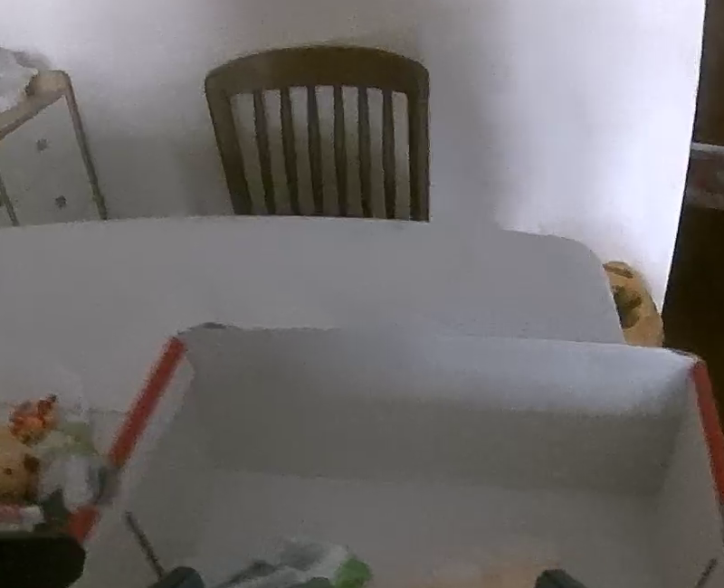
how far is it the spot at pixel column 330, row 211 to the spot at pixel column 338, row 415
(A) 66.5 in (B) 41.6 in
B
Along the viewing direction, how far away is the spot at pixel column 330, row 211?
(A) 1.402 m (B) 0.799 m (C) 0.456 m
A
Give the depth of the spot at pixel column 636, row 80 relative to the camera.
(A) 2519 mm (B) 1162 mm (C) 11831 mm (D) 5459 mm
B
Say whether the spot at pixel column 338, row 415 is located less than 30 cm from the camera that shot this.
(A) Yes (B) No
B
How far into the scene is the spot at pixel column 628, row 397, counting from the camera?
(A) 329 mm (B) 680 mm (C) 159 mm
A
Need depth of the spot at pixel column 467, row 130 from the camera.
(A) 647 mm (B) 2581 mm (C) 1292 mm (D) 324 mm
C
